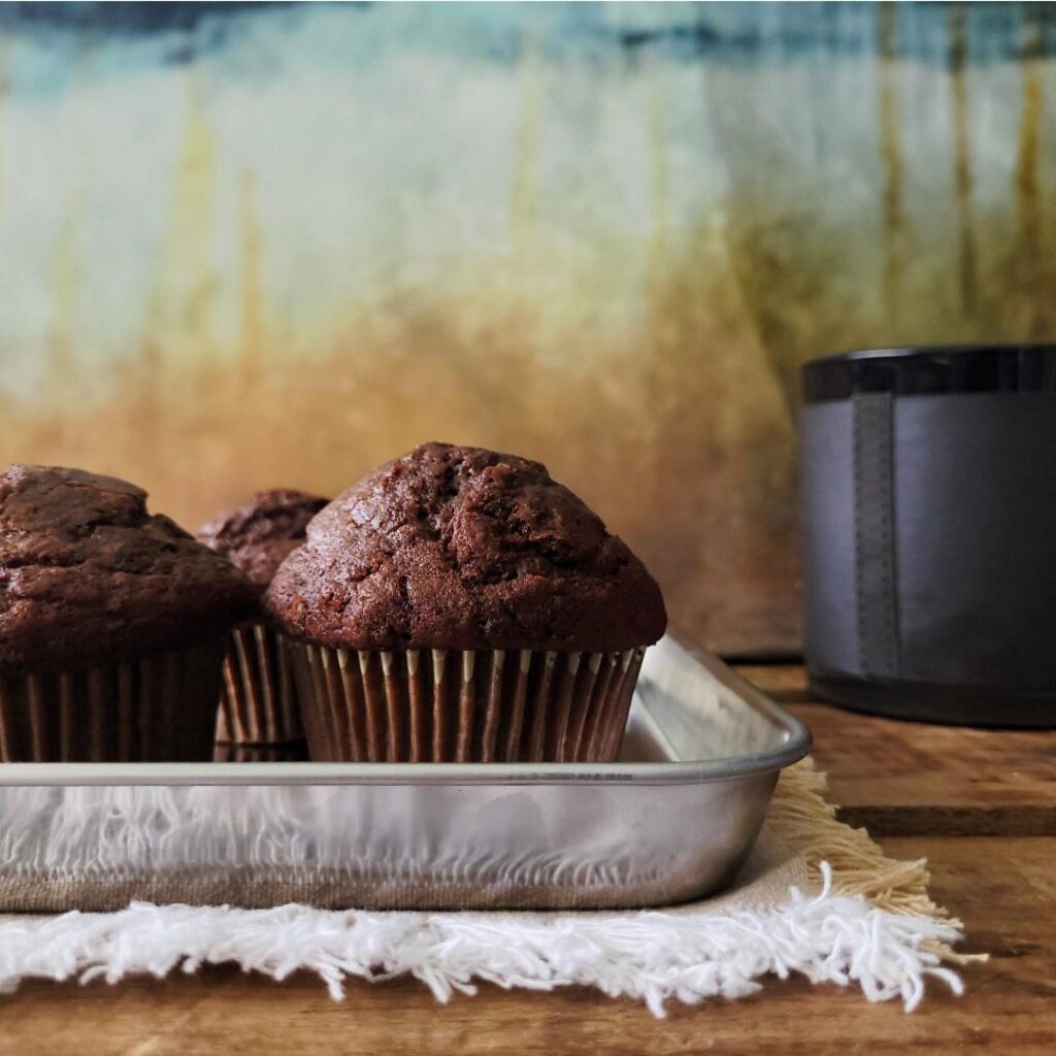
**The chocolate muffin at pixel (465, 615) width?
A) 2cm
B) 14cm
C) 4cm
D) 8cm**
D

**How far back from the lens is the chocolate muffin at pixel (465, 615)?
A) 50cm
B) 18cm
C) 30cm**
C

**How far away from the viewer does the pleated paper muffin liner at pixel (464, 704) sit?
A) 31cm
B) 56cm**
A

